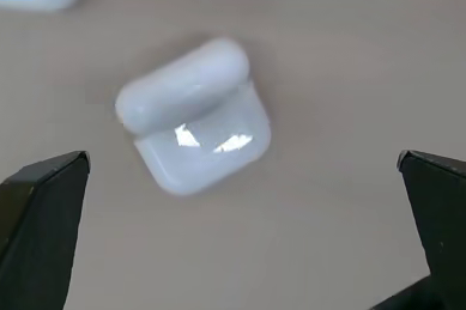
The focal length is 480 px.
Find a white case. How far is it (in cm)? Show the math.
Position in the image: (195, 114)
Endpoints: (139, 150), (255, 91)
Apparent size = √((255 − 139)² + (150 − 91)²) = 130 px
Physical size ≈ 4.8 cm
Depth = focal length × physical size / apparent size = 480 × 4.8 / 130 = 17.7 cm
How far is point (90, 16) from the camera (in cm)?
17.1
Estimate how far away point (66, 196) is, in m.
0.089
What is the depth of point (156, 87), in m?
0.164
